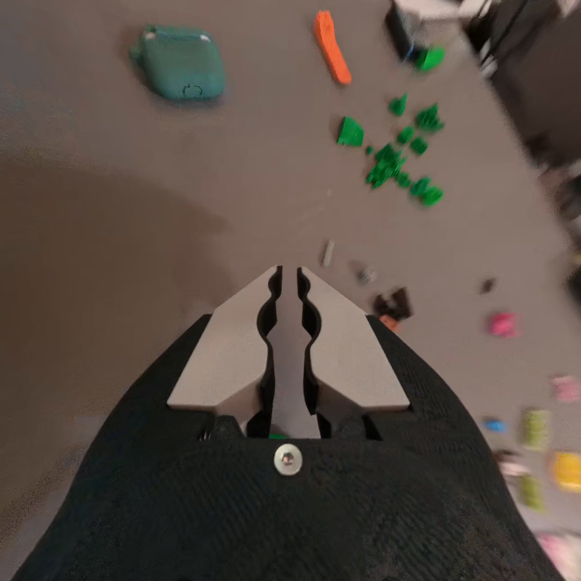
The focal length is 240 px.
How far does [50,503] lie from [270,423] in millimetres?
128

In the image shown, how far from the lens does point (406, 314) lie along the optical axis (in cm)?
20.8

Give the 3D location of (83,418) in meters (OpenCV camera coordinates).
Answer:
(-0.125, 0.078, 0.147)

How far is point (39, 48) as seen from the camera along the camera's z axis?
17.8 centimetres

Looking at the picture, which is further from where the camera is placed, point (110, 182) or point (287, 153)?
point (287, 153)

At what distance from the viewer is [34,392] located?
0.472 ft

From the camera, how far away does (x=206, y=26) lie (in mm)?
216

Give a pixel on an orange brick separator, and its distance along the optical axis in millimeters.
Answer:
[331, 47], 239 millimeters

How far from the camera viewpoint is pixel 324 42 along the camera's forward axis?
0.237 meters

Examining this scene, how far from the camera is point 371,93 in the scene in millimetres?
251

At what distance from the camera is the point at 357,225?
0.219 m

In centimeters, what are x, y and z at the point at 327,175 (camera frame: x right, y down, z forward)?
(3.4, -10.4, 22.1)

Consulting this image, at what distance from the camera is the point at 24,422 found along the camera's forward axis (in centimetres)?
14.0

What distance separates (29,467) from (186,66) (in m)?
0.276

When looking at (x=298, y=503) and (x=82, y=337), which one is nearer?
(x=298, y=503)

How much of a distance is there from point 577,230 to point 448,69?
0.244m

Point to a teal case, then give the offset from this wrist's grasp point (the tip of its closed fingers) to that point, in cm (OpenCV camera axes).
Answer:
[182,63], offset (-7.8, -15.2, 2.5)

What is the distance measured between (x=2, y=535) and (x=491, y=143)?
0.512 metres

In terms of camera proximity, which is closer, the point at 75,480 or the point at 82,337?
the point at 75,480
